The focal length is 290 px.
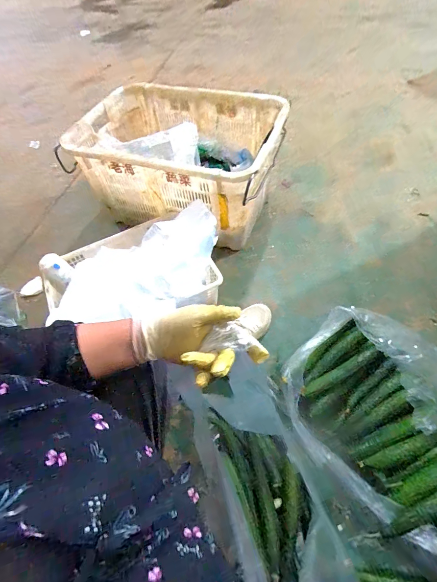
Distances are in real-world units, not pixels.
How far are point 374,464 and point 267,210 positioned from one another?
36.85 inches

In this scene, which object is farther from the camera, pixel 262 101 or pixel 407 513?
pixel 262 101

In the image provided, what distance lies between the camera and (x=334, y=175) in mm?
1292

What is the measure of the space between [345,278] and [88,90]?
2012mm

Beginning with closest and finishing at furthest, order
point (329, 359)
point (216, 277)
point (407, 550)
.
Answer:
point (407, 550) < point (329, 359) < point (216, 277)

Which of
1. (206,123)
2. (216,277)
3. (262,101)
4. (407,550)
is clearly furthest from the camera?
(206,123)

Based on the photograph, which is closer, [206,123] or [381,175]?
[206,123]

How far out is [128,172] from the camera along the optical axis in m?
0.937

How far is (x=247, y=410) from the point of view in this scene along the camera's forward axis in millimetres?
832

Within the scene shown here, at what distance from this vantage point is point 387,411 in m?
0.694

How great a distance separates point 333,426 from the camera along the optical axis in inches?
27.64

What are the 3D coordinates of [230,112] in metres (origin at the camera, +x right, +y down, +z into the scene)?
(0.046, -0.679, 1.117)

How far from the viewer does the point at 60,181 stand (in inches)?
57.70

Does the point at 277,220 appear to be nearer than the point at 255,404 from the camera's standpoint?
No

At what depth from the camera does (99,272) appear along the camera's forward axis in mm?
918

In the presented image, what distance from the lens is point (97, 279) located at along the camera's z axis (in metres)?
0.925

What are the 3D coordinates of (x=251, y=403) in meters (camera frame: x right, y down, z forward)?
(0.093, 0.317, 0.832)

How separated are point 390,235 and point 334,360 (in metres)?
0.624

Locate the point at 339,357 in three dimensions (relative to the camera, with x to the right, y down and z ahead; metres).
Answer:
(0.313, 0.172, 0.762)

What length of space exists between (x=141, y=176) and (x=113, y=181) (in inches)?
4.91

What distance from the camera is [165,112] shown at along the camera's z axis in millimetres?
1186

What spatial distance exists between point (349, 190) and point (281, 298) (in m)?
0.646

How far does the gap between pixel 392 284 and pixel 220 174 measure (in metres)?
0.703
